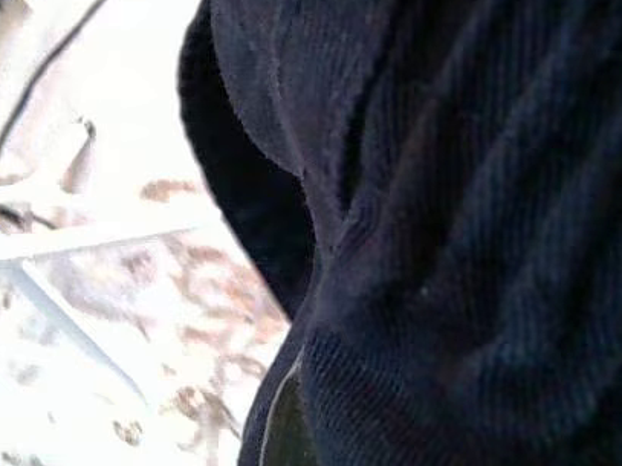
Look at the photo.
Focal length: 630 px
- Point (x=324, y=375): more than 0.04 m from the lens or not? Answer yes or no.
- Yes.
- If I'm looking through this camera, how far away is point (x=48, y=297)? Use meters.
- 0.692 m.
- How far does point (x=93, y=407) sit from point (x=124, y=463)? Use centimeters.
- 11.2 cm.
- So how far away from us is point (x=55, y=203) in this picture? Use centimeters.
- 96.4 cm.
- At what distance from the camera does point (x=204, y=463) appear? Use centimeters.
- 88.3 cm.
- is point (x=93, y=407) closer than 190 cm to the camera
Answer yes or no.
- Yes.
